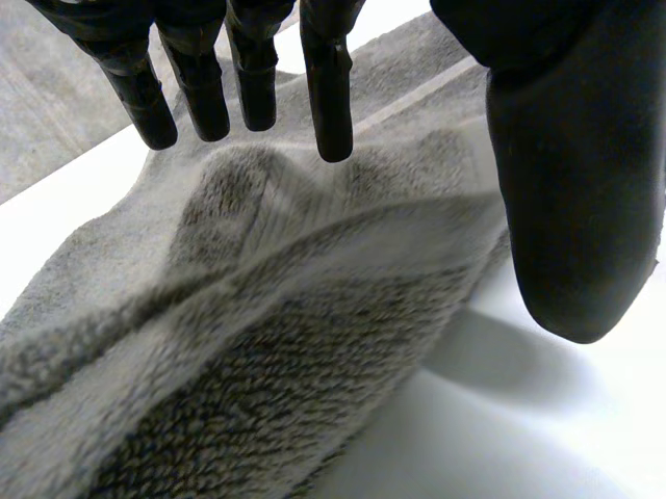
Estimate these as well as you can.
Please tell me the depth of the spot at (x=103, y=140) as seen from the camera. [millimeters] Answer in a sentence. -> That's 644 millimeters.
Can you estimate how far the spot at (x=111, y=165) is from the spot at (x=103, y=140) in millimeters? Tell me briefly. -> ~114 millimeters
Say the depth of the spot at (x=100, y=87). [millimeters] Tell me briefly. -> Estimated at 627 millimeters.
